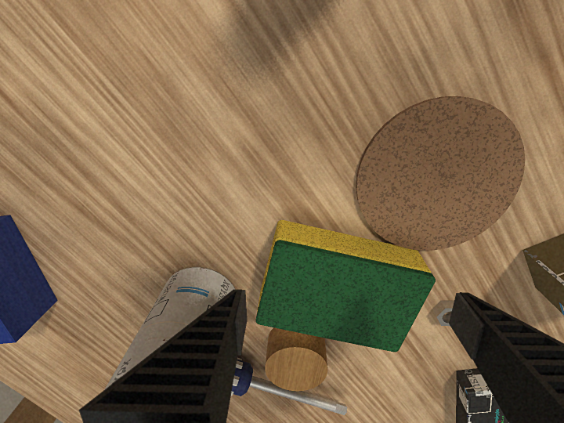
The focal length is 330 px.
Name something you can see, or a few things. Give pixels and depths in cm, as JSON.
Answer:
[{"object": "nut", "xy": [442, 309], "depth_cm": 22.7}, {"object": "coaster", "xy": [440, 173], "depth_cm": 18.9}, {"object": "cylinder", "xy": [295, 359], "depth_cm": 22.8}, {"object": "sponge", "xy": [342, 287], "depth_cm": 19.2}]

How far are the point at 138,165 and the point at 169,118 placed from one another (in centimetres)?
3.7

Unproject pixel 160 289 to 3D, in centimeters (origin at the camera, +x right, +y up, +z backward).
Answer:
(-8.8, -5.7, -24.0)

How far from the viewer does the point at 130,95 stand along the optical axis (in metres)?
0.18

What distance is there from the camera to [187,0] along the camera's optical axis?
16.2 cm

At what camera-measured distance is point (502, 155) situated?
0.18m

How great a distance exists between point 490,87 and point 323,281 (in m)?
0.14

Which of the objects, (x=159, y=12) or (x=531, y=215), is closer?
(x=159, y=12)

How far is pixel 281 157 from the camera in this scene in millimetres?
194

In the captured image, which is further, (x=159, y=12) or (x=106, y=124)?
(x=106, y=124)

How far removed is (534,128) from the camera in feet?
0.59

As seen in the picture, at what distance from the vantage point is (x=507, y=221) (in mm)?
205

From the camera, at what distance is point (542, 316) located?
235 millimetres

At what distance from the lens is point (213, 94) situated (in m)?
0.18

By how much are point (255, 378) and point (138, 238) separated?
141 mm

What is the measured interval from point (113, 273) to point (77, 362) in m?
0.11

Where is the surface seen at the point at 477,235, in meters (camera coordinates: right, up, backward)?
(0.122, -0.015, -0.205)

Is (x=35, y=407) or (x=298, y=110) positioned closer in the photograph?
(x=298, y=110)
